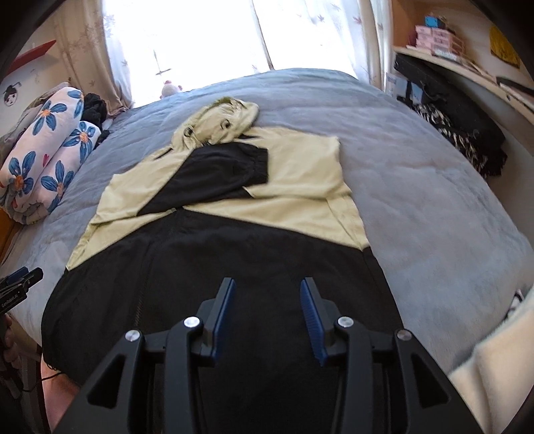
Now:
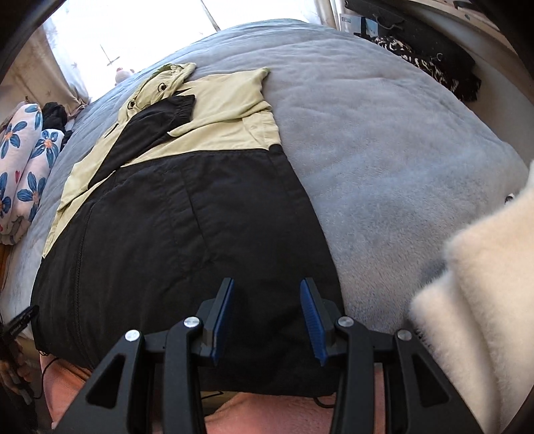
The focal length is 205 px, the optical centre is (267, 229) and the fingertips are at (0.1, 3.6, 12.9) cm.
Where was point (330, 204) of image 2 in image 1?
[408, 310]
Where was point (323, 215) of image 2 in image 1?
[405, 319]
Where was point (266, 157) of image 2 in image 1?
[362, 259]
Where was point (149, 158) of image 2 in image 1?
[228, 214]
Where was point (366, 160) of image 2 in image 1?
[429, 268]
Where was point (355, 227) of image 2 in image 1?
[424, 329]
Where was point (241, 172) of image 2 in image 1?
[341, 269]
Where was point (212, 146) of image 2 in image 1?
[306, 229]
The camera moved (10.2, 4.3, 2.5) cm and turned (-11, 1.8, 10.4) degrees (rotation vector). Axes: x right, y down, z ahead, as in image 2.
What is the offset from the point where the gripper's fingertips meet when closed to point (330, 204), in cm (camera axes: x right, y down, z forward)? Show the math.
In image 1: (408, 310)
Lens distortion: too large to triangulate
Depth ≈ 15.8 cm
Right of the camera ≈ 5.1 cm
Down from the camera ≈ -2.0 cm
Offset = (right, down, depth) − fingertips = (5.1, -2.0, 15.8) − (0.1, 3.6, 12.9) = (5.0, -5.6, 2.9) cm
If I closed now, would that point be between the fingertips? no
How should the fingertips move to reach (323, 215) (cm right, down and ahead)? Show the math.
In image 1: (405, 319)
Lens distortion: too large to triangulate
Depth ≈ 15.3 cm
Right of the camera = (x − centre x) × depth / focal length = (323 − 267) × 15.3 / 205 = 4.2 cm
Down from the camera = (y − centre y) × depth / focal length = (215 − 229) × 15.3 / 205 = -1.0 cm
Offset = (right, down, depth) − fingertips = (4.2, -1.0, 15.3) − (0.1, 3.6, 12.9) = (4.1, -4.6, 2.4) cm
If I closed now, would that point be between the fingertips? no
